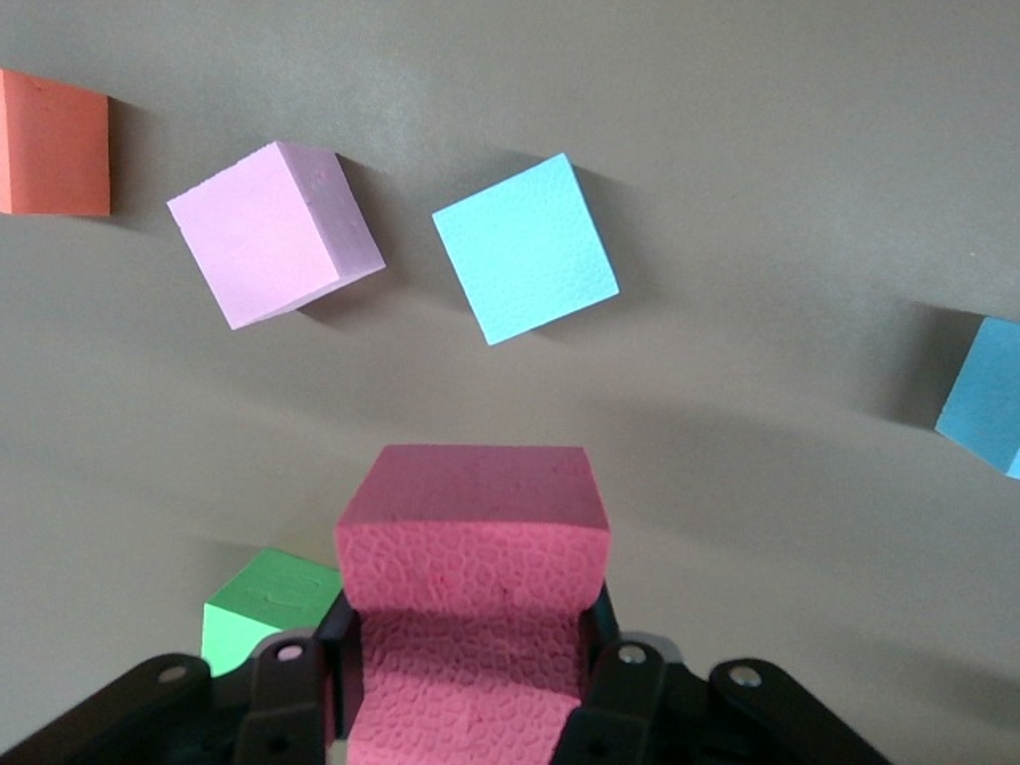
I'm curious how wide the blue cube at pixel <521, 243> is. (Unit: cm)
roughly 5.9 centimeters

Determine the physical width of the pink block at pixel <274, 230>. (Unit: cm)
roughly 7.9 centimeters

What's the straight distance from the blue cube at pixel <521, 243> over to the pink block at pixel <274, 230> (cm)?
roughly 10.8 centimeters

